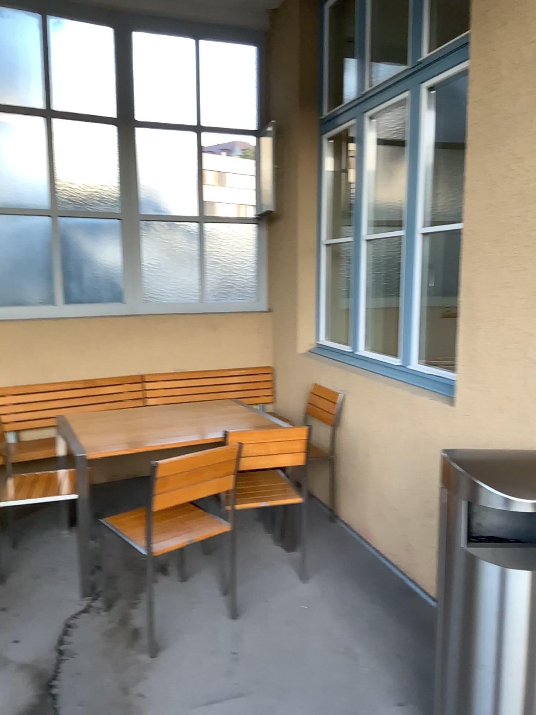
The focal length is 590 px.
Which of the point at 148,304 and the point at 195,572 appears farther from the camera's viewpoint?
the point at 148,304

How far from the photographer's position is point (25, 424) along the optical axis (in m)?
4.20

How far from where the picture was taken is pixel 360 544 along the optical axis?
353 cm

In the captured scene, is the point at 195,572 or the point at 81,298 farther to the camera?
the point at 81,298

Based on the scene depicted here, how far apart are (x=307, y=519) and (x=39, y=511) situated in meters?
1.76

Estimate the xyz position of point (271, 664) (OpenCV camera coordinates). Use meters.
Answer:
(0.02, 1.29, 2.42)

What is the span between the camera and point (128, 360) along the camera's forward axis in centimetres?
457

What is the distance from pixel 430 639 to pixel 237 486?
1242 mm

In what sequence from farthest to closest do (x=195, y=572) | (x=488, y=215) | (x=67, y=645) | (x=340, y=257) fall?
(x=340, y=257) → (x=195, y=572) → (x=67, y=645) → (x=488, y=215)

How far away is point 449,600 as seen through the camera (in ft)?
5.84

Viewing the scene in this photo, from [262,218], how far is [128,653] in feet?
11.1

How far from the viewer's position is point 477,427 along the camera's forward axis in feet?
8.34

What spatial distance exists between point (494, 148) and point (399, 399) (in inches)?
53.5

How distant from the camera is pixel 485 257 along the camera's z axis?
2410mm

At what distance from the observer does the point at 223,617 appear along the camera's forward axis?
275 cm

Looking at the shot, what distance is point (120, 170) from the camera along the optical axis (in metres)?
4.54

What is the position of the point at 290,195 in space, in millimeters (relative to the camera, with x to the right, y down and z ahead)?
(178, -1167, 4496)

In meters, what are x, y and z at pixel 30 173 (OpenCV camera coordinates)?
(-1.70, -1.27, 4.27)

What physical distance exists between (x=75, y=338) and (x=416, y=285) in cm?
253

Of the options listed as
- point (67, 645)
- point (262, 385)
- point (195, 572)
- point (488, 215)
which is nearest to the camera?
point (488, 215)

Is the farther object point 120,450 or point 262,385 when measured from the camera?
point 262,385

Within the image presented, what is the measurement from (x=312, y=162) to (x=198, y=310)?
148 cm

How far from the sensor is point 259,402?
4910 millimetres
